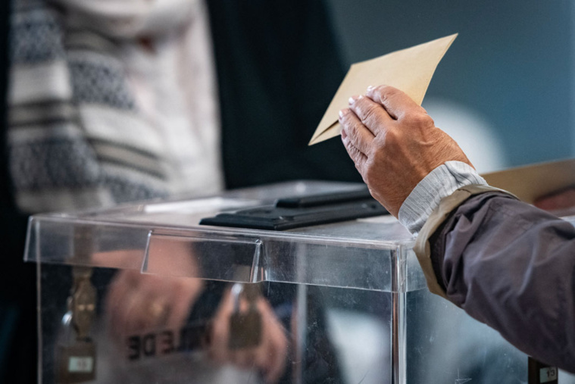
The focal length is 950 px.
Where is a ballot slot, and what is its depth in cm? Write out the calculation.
Position in the image: (303, 212)
Opposite edges: (200, 223), (379, 203)
Size in the image = sqrt((379 - 200)^2 + (223 - 203)^2) = 180 px
Real size ≈ 17.4 cm
Distance from the camera = focal length * real size / size in the image = 950 * 17.4 / 180 = 91.8 cm
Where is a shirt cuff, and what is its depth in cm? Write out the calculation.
Position in the image: (435, 192)
Opposite edges: (399, 221), (469, 165)
Size in the image = sqrt((469 - 399)^2 + (221 - 165)^2) = 90 px
Real size ≈ 7.1 cm
Distance from the camera = focal length * real size / size in the image = 950 * 7.1 / 90 = 74.9 cm
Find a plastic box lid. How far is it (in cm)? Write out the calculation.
Position in the image: (231, 248)
Opposite edges: (28, 232), (413, 254)
Size in the image = sqrt((413 - 28)^2 + (254 - 232)^2) = 386 px
Real size ≈ 34.8 cm
Distance from the camera = focal length * real size / size in the image = 950 * 34.8 / 386 = 85.6 cm
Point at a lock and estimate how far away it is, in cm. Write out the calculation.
Position in the image: (245, 319)
Opposite edges: (244, 348), (245, 286)
Size in the image = sqrt((245 - 244)^2 + (348 - 286)^2) = 62 px
Real size ≈ 5.5 cm
Distance from the camera = focal length * real size / size in the image = 950 * 5.5 / 62 = 84.3 cm
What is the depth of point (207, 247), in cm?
85.5
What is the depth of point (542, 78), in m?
0.92
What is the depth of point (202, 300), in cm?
90.5
